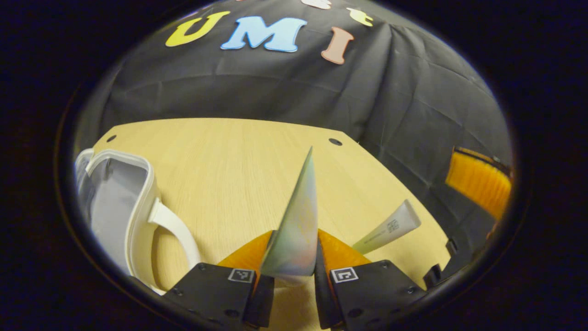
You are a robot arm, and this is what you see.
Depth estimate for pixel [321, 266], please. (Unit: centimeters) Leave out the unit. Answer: 7.3
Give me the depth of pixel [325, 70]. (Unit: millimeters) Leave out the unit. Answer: 567
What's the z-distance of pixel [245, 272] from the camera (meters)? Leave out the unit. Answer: 0.060
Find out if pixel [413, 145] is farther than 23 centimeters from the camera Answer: yes
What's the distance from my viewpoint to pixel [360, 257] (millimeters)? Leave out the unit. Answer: 78
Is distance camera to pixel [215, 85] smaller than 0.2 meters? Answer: no
